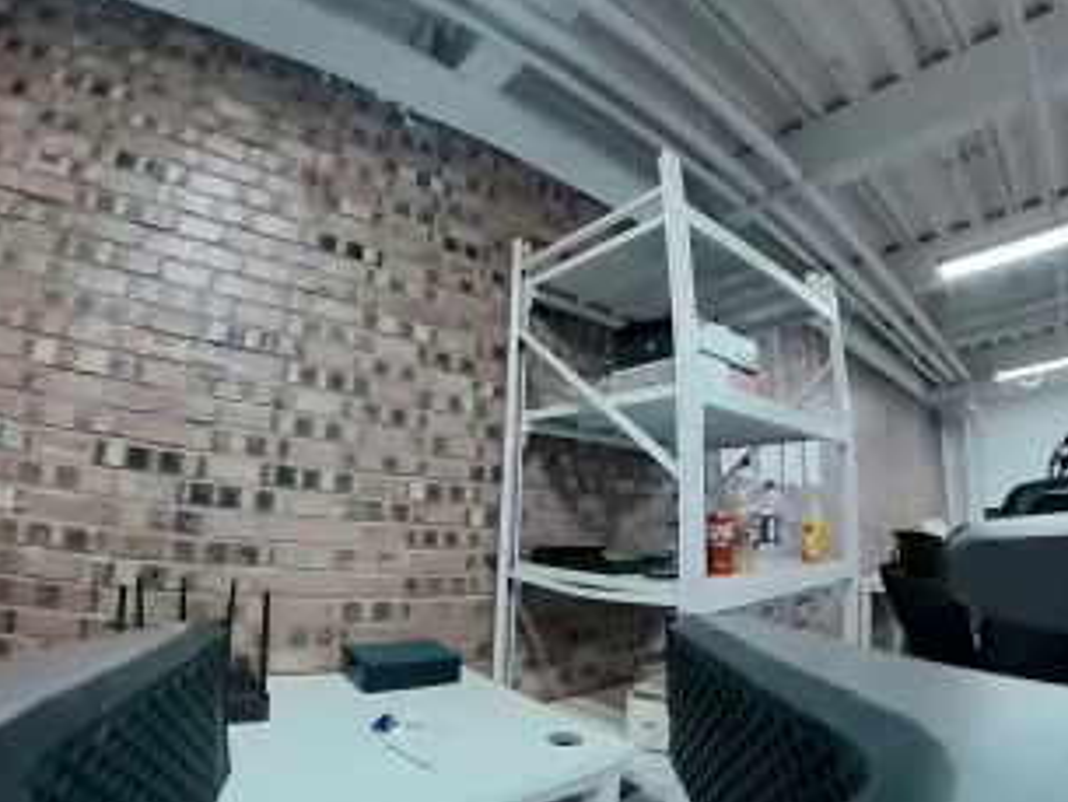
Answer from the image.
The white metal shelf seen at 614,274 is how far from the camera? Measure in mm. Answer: About 1515 millimeters.
